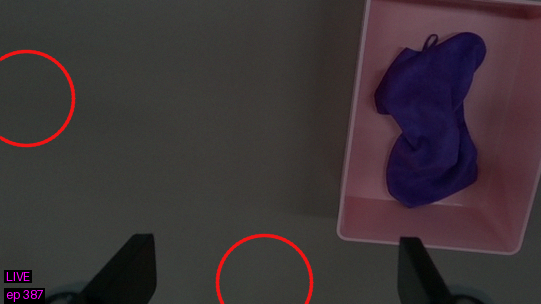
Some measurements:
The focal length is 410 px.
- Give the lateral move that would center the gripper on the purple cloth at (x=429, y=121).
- 0.179 meters right
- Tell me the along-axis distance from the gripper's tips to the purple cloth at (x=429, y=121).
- 0.397 meters
